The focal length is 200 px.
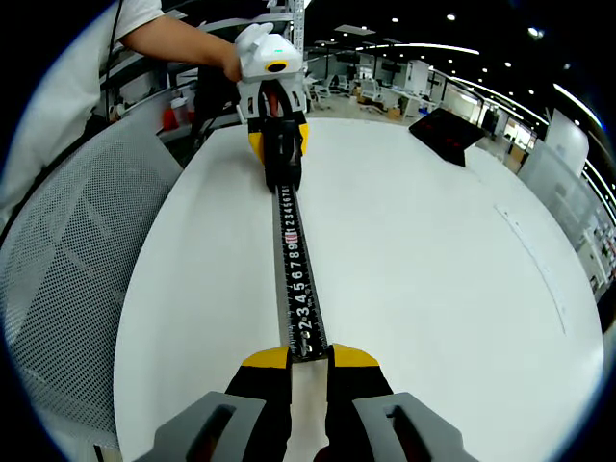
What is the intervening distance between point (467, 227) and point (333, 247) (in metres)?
0.199

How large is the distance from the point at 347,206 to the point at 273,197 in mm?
94

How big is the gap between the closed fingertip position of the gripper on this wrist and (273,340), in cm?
3.4

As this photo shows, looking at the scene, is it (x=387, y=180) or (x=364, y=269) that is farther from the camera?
(x=387, y=180)

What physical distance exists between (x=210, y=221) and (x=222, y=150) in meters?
0.247

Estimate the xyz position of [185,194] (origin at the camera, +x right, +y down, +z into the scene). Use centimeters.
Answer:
(-19.5, -7.8, 26.9)

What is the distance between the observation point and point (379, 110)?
358.1cm

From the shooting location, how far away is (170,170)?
303 millimetres

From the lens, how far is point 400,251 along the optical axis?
19.3cm

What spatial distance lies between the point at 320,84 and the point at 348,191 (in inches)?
230.45

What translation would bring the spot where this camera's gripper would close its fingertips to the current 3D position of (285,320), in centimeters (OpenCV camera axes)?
(-2.3, -0.5, 2.0)

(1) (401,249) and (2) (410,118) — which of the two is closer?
(1) (401,249)

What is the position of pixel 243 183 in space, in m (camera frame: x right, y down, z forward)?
(-0.100, -0.092, 0.283)

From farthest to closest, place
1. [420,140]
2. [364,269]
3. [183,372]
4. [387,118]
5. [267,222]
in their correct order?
[387,118] > [420,140] > [267,222] > [364,269] > [183,372]

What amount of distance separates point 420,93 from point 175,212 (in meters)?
5.905

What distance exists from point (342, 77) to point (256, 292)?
19.873ft

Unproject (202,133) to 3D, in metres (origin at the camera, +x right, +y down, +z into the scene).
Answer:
(-0.626, -0.648, 0.937)

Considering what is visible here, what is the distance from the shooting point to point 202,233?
8.31 inches

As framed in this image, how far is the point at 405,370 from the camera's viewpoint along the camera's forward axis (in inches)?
4.61

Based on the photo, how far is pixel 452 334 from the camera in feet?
0.429

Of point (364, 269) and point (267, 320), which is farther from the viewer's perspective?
point (364, 269)

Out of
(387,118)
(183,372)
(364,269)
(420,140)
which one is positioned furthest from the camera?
(387,118)

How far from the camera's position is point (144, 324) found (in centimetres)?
12.9

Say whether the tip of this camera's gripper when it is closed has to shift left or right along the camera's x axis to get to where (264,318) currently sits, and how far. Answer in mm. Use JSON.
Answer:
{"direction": "left", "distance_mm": 40}

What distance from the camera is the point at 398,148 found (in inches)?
15.50

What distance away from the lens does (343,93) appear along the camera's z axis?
4.264 m

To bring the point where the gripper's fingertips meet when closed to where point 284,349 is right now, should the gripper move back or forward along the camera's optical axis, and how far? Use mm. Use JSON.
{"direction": "back", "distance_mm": 28}
